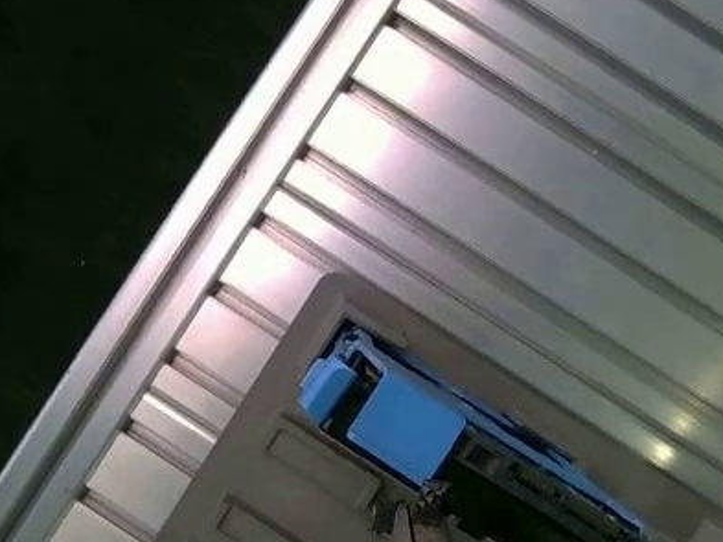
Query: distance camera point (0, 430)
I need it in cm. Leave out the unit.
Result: 115.5
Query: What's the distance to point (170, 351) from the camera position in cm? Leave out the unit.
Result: 35.4
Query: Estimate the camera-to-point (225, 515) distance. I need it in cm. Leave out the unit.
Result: 33.6
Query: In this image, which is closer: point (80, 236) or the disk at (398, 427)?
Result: disk at (398, 427)
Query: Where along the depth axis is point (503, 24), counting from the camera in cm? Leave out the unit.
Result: 35.1
